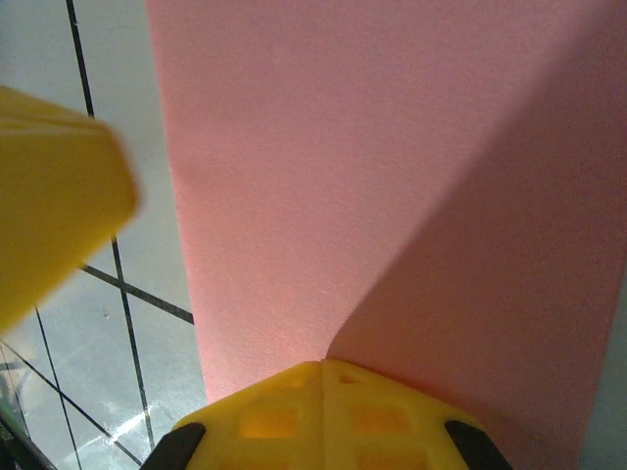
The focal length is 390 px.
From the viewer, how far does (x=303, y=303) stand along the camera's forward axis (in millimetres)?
91

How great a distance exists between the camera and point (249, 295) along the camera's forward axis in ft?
0.333

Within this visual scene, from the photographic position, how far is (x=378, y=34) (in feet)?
0.208

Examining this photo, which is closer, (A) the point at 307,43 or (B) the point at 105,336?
(A) the point at 307,43

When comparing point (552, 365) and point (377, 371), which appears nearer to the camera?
point (552, 365)

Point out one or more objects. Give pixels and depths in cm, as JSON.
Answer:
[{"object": "paper", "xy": [342, 166], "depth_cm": 7.5}]

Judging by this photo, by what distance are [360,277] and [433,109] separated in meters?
0.035

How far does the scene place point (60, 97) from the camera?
0.131 metres

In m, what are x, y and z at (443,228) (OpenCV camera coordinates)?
(0.022, -0.002, 0.066)

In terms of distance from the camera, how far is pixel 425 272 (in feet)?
0.232

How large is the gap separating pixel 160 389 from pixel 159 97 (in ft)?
0.357

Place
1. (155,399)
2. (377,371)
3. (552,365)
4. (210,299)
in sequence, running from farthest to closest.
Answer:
1. (155,399)
2. (210,299)
3. (377,371)
4. (552,365)

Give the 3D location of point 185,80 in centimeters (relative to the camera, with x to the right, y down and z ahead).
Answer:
(-3.1, -3.8, 9.3)

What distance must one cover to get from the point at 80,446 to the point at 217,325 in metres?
0.199

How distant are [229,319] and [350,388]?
0.153ft

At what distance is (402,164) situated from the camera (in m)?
0.067

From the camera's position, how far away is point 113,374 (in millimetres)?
173

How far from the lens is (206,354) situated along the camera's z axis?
0.122 meters
